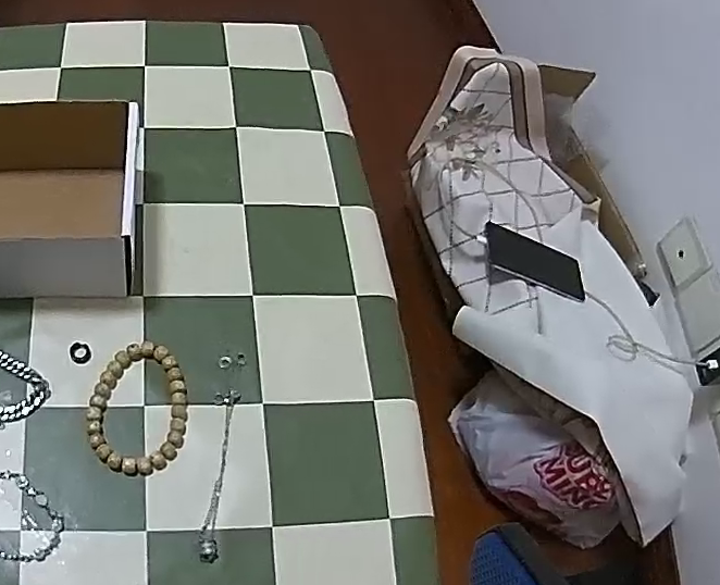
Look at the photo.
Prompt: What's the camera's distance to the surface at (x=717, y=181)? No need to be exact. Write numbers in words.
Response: thirty-two inches

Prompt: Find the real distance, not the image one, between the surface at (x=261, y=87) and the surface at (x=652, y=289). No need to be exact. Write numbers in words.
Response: twenty-six inches

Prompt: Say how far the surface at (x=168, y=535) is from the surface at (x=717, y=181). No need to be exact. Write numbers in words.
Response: thirty-one inches

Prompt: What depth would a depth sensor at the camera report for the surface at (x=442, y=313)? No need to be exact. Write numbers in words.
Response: forty-one inches

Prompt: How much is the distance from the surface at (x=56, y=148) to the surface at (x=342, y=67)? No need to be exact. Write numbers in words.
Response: thirty-six inches

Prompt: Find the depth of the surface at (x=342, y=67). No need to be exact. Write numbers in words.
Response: fifty-one inches

